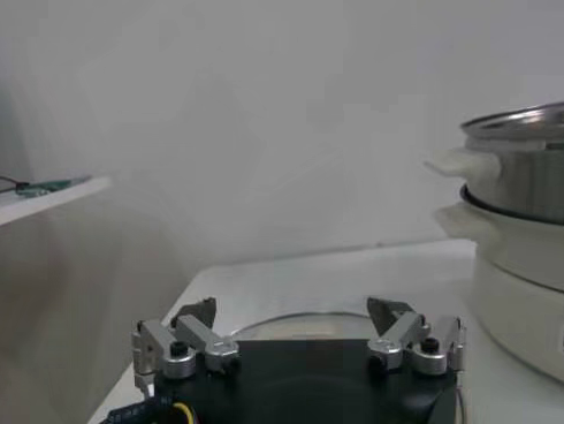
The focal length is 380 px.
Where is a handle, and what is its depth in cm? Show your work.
Location: (467, 164)
Edge pixels: (435, 159), (499, 172)
Span in pixels = sqrt((499 - 435)^2 + (172 - 159)^2) = 65 px
Real span: about 5.8 cm
Distance = focal length * real span / span in pixels = 380 * 5.8 / 65 = 33.9 cm
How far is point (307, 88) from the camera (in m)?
0.656
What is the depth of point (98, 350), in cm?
86.6
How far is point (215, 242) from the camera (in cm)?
75.7
